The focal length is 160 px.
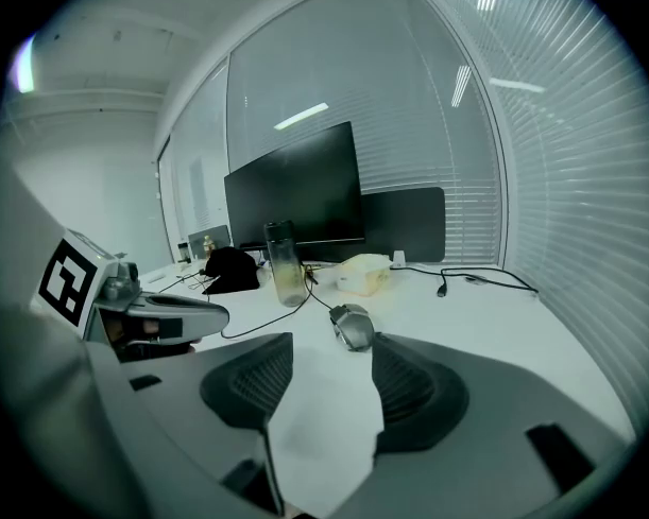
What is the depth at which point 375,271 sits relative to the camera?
0.349 m

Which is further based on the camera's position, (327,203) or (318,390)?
(327,203)

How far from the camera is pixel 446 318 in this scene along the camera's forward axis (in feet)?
0.785

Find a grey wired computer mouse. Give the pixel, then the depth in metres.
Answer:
(354, 327), 0.229 metres

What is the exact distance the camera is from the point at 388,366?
74 mm

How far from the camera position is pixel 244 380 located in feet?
0.170

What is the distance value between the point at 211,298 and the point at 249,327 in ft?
0.877

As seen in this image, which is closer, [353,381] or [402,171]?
[353,381]

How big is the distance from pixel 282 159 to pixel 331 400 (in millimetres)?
627

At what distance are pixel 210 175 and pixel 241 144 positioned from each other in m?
0.473

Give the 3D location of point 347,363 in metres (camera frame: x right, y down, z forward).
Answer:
(0.032, 0.147, 0.203)

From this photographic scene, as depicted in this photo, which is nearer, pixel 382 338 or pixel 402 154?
pixel 382 338

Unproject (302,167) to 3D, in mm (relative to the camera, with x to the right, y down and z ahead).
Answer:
(-72, -294, 466)

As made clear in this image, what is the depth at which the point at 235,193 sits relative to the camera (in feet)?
2.069

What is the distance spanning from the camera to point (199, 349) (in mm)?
243

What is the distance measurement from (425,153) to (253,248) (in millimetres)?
751

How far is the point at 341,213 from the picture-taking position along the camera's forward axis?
454mm

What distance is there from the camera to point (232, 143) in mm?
768
